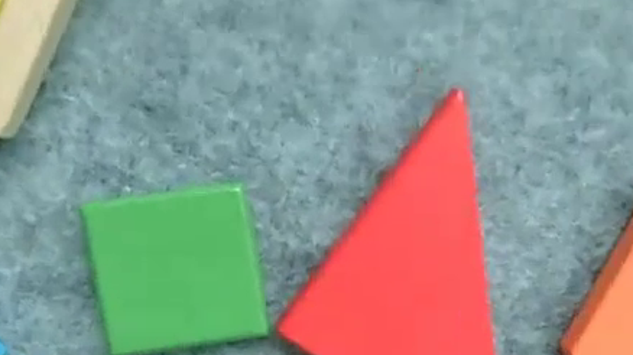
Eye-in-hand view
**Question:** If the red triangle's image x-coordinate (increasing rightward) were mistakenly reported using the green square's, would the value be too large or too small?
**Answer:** too small

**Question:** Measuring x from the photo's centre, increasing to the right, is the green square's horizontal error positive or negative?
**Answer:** negative

